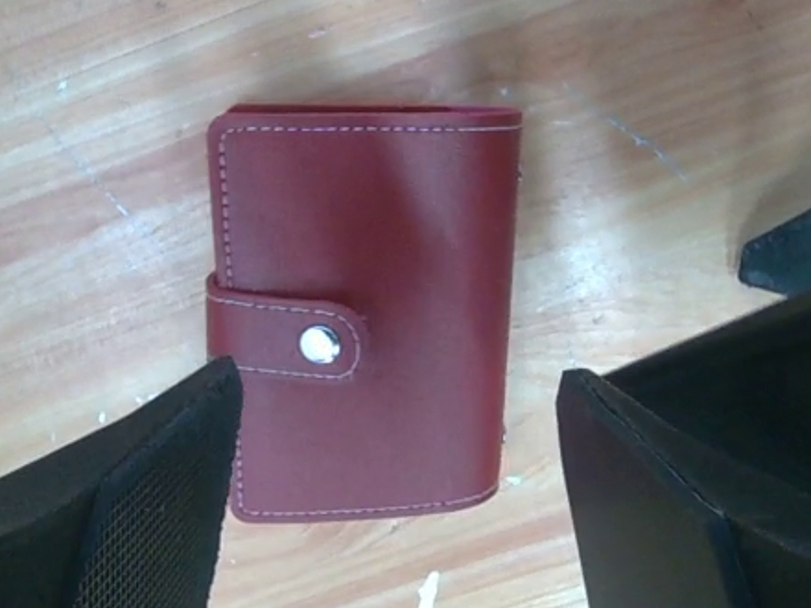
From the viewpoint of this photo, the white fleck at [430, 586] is 25 cm away.
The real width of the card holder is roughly 8 cm.
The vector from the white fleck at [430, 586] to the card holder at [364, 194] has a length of 13 cm.
